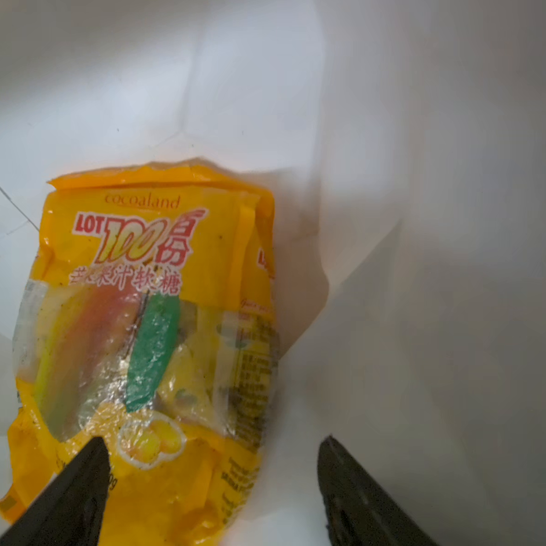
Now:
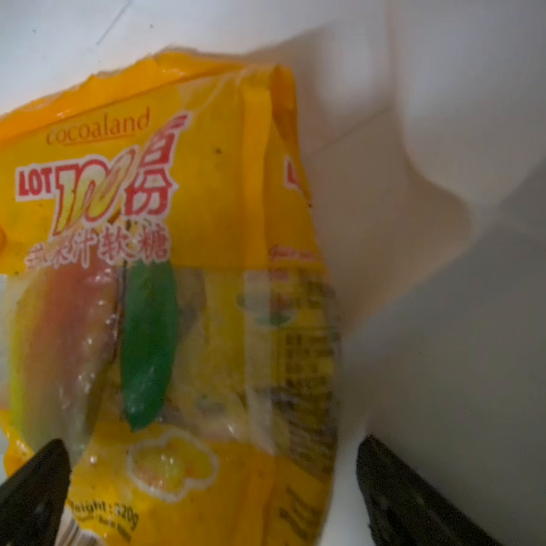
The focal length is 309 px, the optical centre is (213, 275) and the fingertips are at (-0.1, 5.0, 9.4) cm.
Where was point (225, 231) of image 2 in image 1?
[216, 284]
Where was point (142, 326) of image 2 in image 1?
[151, 335]
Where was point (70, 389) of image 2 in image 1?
[88, 373]
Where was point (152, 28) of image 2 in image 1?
[192, 146]
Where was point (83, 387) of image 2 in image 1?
[98, 372]
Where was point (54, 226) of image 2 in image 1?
[97, 256]
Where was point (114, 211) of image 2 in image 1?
[148, 258]
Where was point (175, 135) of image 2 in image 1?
[196, 221]
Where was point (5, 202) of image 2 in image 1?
[62, 232]
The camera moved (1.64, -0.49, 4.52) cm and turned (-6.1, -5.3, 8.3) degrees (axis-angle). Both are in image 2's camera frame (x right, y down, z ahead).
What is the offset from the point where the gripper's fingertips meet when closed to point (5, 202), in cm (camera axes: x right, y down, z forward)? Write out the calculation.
Same point in image 1: (62, 232)
Lens distortion: small
With the camera's turn undone = (62, 232) rotated by (6.1, 5.3, -8.3) degrees = (87, 220)
Disparity in x = 87 - 5 = 82 px
Pixels from centre = 87 - 213 = -126 px
Depth = (focal length · move right - pixels from centre · move ahead) / disparity = (309 · 1.64 - (-126) · 4.52) / 82 = (506.76 - (-569.52)) / 82 = 1076.28 / 82 = 13.1 cm
Right of the camera ≈ -8.8 cm
Down from the camera ≈ -2.9 cm
From the fingertips = (right, down, depth) - fingertips = (-8.8, -2.9, 13.1) - (-0.1, 5.0, 9.4) = (-8.7, -7.9, 3.7) cm
Between the fingers? no
